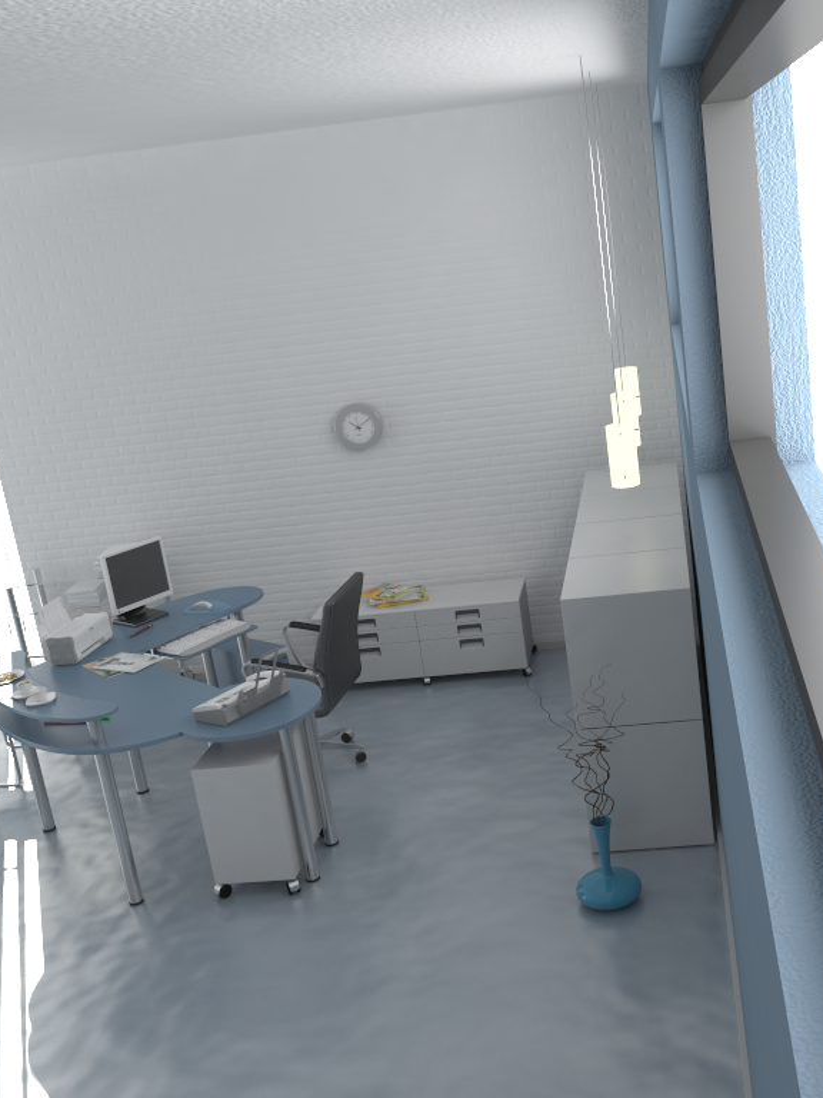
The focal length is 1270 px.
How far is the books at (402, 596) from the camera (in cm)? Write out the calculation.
Endpoints: (376, 602), (427, 593)
Physical span: about 31.0 cm
Apparent span = sqrt((427 - 376)^2 + (602 - 593)^2) = 52 px
Distance = focal length * physical span / apparent span = 1270 * 31.0 / 52 = 757.1 cm
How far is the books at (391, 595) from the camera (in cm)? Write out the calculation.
Endpoints: (366, 597), (425, 587)
Physical span: about 35.8 cm
Apparent span = sqrt((425 - 366)^2 + (597 - 587)^2) = 60 px
Distance = focal length * physical span / apparent span = 1270 * 35.8 / 60 = 757.8 cm
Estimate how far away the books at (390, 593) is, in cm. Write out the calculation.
Endpoints: (363, 596), (424, 586)
Physical span: about 37.0 cm
Apparent span = sqrt((424 - 363)^2 + (596 - 586)^2) = 62 px
Distance = focal length * physical span / apparent span = 1270 * 37.0 / 62 = 757.9 cm
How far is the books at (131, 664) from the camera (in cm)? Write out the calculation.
Endpoints: (90, 664), (158, 662)
Physical span: about 33.4 cm
Apparent span = sqrt((158 - 90)^2 + (664 - 662)^2) = 68 px
Distance = focal length * physical span / apparent span = 1270 * 33.4 / 68 = 623.8 cm
